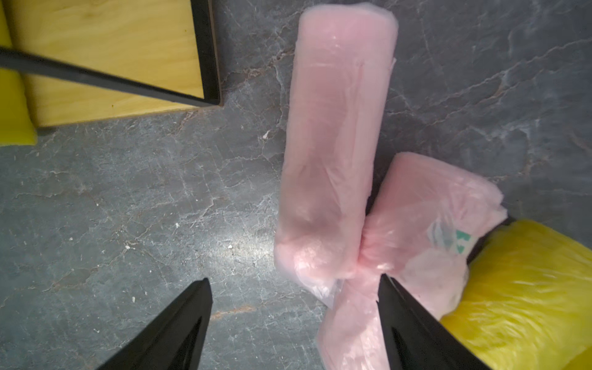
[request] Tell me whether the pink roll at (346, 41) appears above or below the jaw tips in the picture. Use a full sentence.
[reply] The pink roll at (346, 41) appears above the jaw tips in the picture.
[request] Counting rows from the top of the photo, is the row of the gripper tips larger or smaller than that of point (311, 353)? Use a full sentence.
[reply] The row number is smaller for the gripper tips.
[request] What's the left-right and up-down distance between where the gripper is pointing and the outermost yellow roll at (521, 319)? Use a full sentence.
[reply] The horizontal and vertical correction to target the outermost yellow roll at (521, 319) is 0.112 m right and 0.015 m down.
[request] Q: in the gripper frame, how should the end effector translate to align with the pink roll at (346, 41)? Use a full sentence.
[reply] To aim the arm at the pink roll at (346, 41), jog it 0.026 m right and 0.099 m up.
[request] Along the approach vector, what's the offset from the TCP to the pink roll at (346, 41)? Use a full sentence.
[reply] The approach depth from the fingertips to the pink roll at (346, 41) is about 0.056 m.
